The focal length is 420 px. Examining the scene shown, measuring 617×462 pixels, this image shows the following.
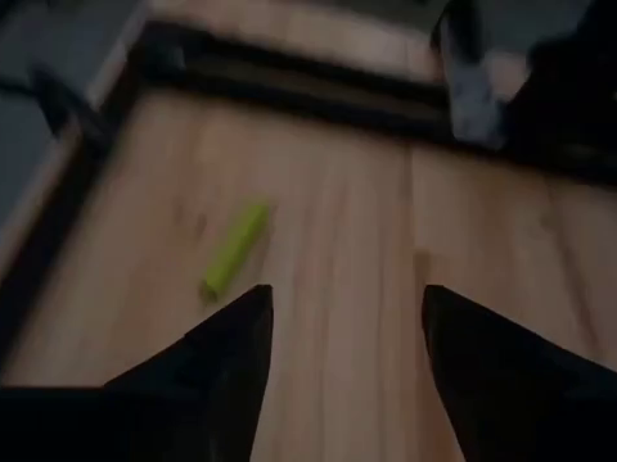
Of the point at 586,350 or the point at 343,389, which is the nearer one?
the point at 343,389

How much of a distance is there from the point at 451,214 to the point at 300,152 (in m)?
0.132

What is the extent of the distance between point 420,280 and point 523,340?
22.7 centimetres

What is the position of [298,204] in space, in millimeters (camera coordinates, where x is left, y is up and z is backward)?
(7, 20, -312)

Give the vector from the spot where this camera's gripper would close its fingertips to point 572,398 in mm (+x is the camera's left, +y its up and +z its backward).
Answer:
(-24, -2, 55)

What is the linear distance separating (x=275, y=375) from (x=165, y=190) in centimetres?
15.1

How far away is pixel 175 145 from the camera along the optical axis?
1.053 feet

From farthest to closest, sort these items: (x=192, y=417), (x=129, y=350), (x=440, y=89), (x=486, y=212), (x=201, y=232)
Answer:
(x=440, y=89) → (x=486, y=212) → (x=201, y=232) → (x=129, y=350) → (x=192, y=417)

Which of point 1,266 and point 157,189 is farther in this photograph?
point 157,189

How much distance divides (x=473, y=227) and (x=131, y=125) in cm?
28.0

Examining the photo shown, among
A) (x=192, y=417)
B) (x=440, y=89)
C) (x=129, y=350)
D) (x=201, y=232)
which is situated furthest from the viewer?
(x=440, y=89)

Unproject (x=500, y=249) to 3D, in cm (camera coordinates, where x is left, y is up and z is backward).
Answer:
(-15.0, -1.5, -32.2)

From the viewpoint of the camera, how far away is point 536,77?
1.166ft

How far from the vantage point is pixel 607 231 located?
1.150ft

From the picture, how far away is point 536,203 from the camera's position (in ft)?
1.159

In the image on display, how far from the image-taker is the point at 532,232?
1.102ft

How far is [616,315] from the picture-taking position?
30.8 centimetres

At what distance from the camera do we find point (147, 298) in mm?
258

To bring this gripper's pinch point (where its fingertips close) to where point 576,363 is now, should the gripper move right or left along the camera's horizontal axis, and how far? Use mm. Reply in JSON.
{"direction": "right", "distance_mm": 31}

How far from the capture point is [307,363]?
25.3cm

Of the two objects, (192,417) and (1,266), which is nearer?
(192,417)

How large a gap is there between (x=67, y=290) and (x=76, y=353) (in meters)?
0.040

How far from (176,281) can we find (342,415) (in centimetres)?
13.1

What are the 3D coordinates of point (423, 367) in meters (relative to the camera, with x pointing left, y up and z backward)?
(-0.073, -0.087, -0.263)

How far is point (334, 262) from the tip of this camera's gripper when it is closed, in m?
0.183

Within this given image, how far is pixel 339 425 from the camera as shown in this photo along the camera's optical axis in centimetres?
23.8

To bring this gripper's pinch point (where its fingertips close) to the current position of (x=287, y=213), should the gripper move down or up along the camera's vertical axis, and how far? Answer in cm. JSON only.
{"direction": "up", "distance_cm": 3.3}
